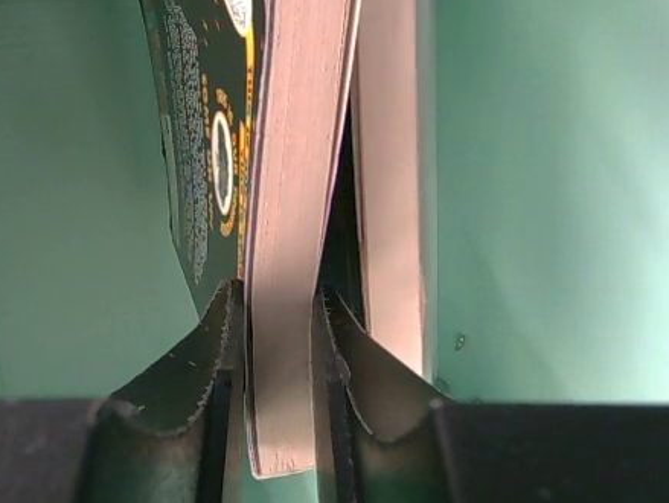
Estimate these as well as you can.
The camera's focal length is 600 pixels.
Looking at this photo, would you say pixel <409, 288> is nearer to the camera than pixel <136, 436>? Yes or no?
no
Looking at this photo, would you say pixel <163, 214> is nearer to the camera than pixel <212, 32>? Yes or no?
no
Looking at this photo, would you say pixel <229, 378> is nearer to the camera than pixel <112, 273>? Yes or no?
yes
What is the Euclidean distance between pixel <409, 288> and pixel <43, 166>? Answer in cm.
about 24.8 cm
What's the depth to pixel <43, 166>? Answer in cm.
about 32.2 cm
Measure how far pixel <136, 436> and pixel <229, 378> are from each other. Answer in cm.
about 4.7 cm
